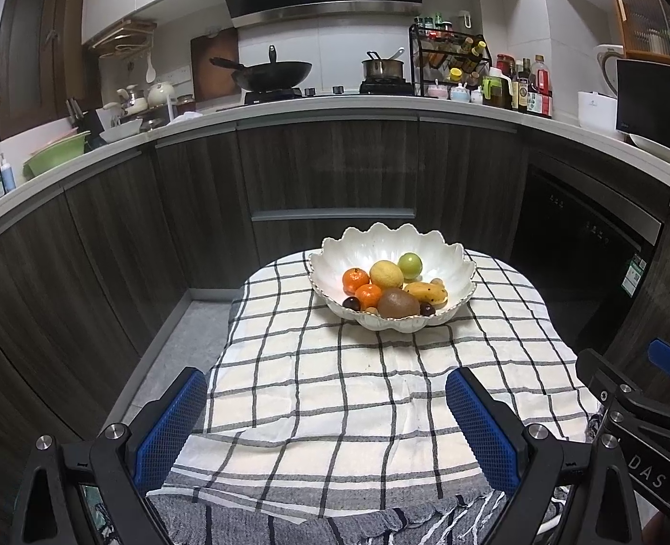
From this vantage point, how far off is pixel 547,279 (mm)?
Looks like 764 mm.

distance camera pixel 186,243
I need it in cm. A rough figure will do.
Pixel 186,243 sits about 114 cm away.

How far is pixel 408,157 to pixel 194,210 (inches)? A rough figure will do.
About 32 in, straight-line.

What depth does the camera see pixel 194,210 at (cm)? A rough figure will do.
106 cm, roughly.

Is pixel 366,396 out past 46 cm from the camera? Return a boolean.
False

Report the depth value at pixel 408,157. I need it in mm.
Close to 906 mm.

